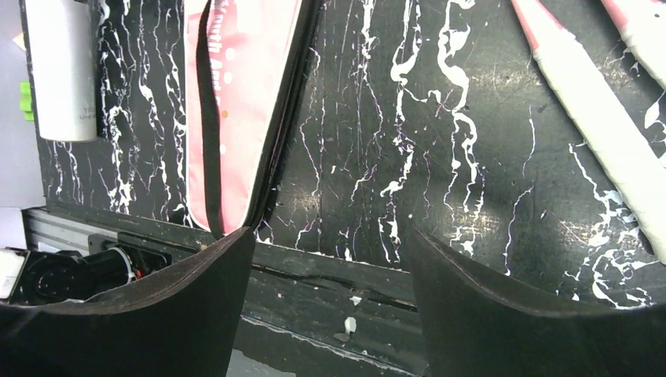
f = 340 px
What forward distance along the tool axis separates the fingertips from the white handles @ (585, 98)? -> About 10.7 centimeters along the axis.
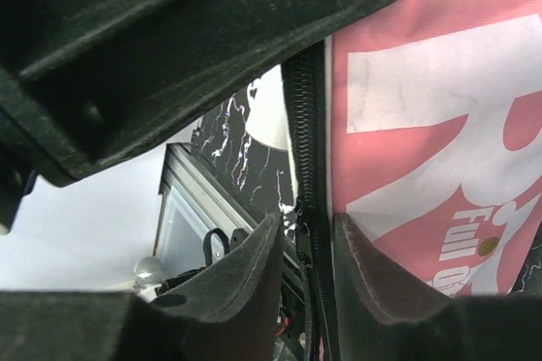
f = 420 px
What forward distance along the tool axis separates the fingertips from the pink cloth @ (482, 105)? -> About 2.1 centimeters along the axis.
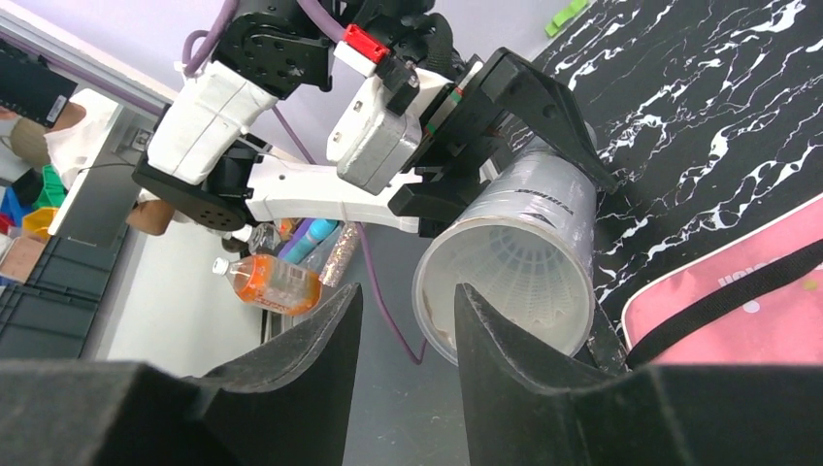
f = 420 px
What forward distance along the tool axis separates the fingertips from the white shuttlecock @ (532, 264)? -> About 2.9 centimeters along the axis.
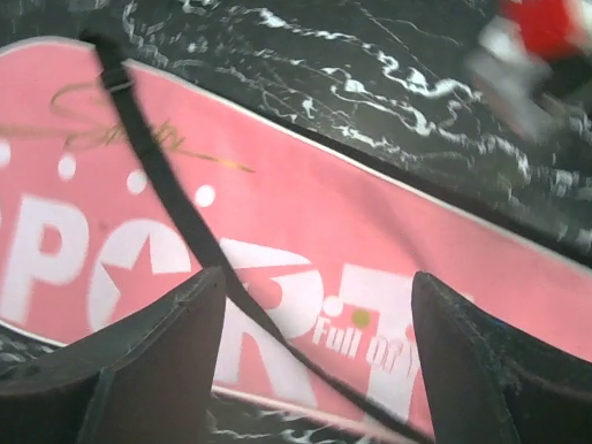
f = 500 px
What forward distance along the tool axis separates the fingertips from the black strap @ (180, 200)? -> About 21.5 centimeters along the axis.
